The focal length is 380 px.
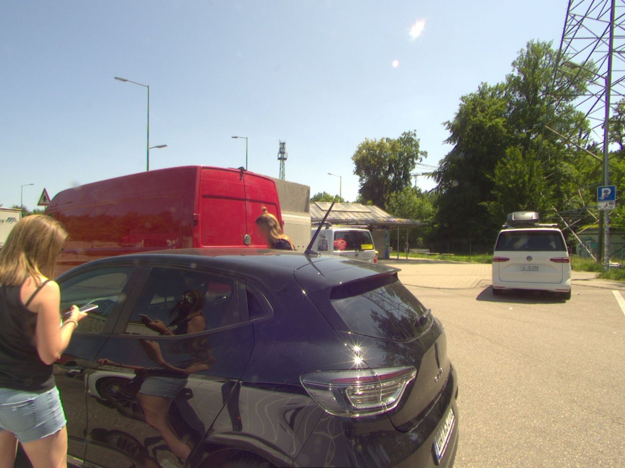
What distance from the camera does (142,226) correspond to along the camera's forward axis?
5.49m

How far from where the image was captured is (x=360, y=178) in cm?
6853

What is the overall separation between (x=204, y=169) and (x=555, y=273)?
9019mm

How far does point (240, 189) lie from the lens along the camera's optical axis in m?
5.51

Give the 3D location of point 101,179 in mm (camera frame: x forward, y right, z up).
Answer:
(6499, -3576, 878)

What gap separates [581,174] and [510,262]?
5613 cm

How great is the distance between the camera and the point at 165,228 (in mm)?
5184

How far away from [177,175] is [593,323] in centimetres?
773

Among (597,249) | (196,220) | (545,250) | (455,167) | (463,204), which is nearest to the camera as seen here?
(196,220)

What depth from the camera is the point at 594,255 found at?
35895mm

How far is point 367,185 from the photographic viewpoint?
64453 mm

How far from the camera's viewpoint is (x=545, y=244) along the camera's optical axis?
983 centimetres

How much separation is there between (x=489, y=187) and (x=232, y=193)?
5302 centimetres

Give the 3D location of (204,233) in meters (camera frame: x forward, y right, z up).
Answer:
(4.97, -1.41, 0.00)

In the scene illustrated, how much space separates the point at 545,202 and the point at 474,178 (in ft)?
76.9

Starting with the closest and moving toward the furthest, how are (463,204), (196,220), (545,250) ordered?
(196,220), (545,250), (463,204)

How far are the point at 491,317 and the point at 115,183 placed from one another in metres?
7.40

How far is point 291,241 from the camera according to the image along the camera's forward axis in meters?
3.62

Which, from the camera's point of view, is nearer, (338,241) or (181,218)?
(181,218)

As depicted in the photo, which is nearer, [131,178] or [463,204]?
[131,178]

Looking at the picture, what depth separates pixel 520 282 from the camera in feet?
33.0

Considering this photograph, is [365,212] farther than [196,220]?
Yes

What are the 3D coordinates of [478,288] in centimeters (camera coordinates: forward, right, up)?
(1286, 556, -177)
